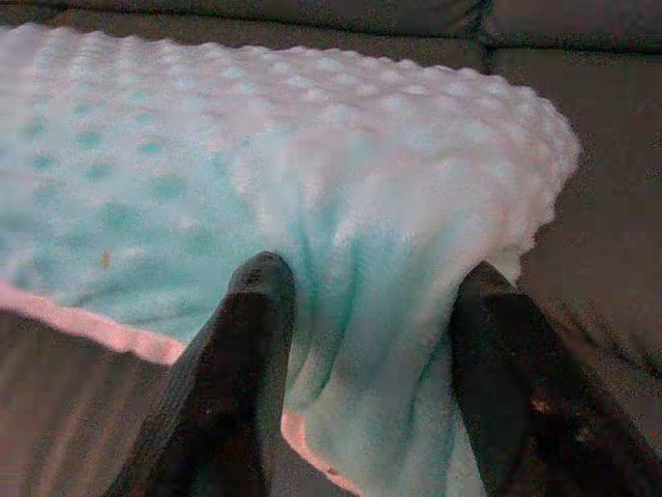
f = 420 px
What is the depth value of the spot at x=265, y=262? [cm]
8.9 centimetres from the camera.
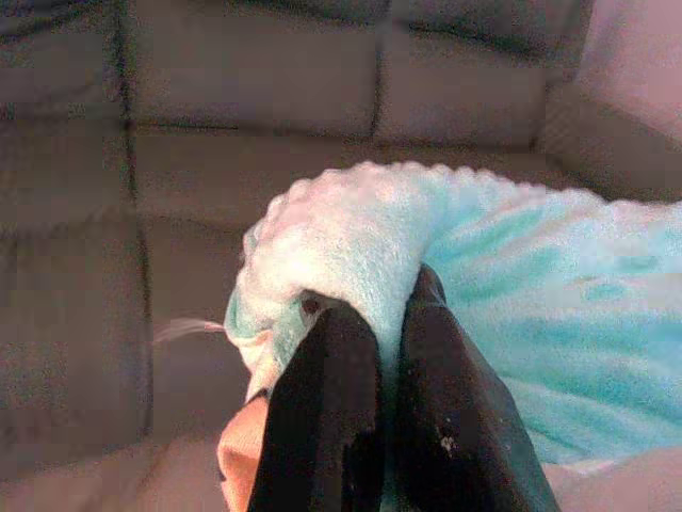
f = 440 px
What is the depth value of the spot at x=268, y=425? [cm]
6.3 centimetres from the camera.
